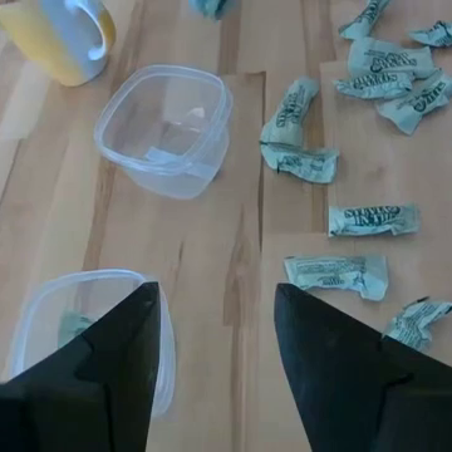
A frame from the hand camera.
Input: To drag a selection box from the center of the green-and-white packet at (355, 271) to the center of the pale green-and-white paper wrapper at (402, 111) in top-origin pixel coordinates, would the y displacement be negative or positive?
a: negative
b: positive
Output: a
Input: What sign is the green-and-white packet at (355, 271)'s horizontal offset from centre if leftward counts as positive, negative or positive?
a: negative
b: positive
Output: a
